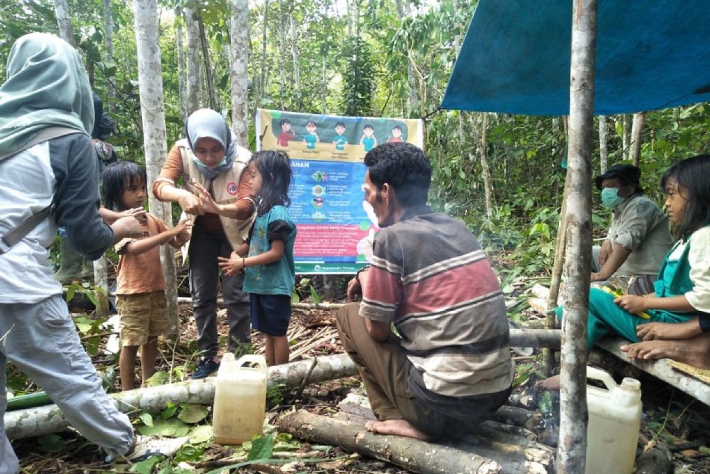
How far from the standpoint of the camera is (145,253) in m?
3.48

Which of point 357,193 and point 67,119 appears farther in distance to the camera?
point 357,193

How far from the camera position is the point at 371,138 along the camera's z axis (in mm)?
5664

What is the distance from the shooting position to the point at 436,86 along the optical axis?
12.3 m

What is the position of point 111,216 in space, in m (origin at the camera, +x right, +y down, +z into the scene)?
(-1.60, -0.13, 3.09)

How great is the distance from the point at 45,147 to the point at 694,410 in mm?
4101

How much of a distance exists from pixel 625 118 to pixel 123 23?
1166 centimetres

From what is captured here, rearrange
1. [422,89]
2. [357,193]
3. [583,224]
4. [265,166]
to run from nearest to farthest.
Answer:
[583,224] < [265,166] < [357,193] < [422,89]

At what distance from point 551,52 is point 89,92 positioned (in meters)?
3.45

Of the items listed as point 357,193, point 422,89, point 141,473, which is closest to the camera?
point 141,473

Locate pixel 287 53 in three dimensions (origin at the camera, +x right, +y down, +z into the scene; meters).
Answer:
(-2.71, -7.34, 18.72)

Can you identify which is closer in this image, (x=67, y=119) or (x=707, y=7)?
(x=67, y=119)

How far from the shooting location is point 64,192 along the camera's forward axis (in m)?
2.27

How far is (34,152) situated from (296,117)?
3456 mm

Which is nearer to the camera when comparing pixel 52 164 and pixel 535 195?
pixel 52 164

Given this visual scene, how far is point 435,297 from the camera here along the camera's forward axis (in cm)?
231

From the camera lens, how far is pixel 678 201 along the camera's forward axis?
9.53ft

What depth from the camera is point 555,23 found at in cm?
356

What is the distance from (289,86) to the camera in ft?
54.8

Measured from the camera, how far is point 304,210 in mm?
5496

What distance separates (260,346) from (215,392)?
61.0 inches

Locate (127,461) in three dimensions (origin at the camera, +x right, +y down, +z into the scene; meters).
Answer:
(-1.23, 1.21, 2.53)

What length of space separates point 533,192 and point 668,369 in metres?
8.44
